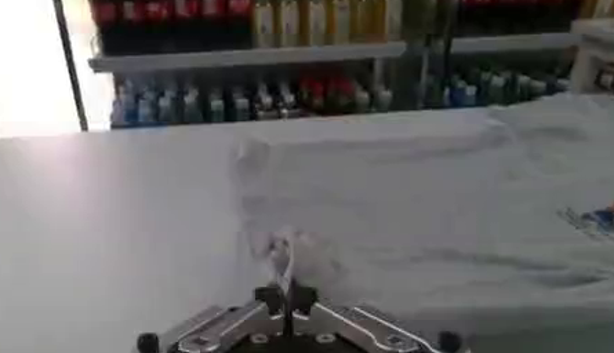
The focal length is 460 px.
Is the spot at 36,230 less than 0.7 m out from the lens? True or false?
True.
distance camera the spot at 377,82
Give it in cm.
148.8 cm.
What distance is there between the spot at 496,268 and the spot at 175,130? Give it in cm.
38.9 cm.
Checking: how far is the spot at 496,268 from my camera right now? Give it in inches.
12.2 in.
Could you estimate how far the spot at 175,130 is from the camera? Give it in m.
0.548 m.
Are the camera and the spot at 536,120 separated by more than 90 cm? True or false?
False.
